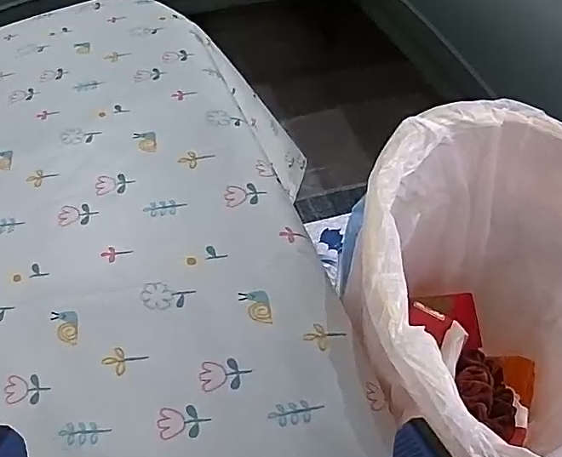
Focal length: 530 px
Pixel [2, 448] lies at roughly 9.3 centimeters from the camera.
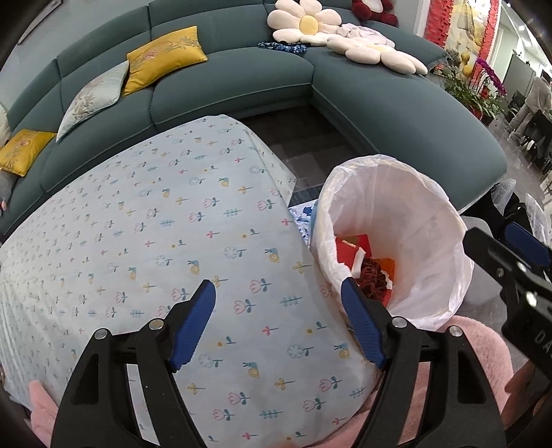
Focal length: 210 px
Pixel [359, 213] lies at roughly 38.8 centimeters from the camera.
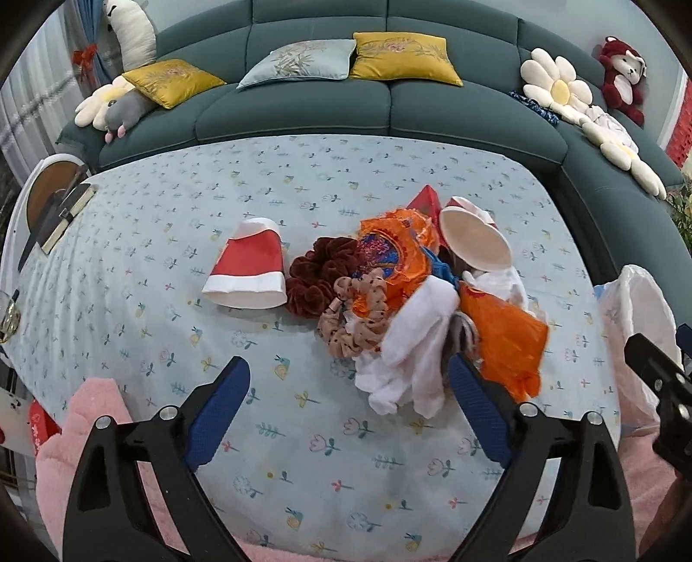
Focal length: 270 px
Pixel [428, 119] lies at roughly 69.5 centimeters from the camera.
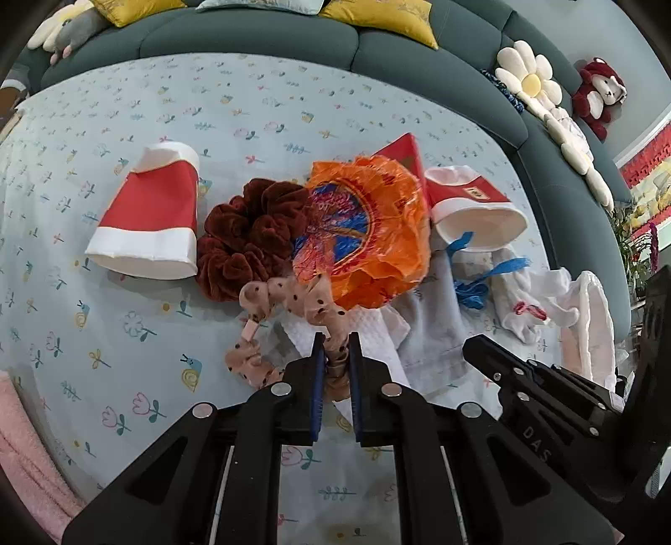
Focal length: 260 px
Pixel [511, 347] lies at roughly 20.0 centimeters from the camera.
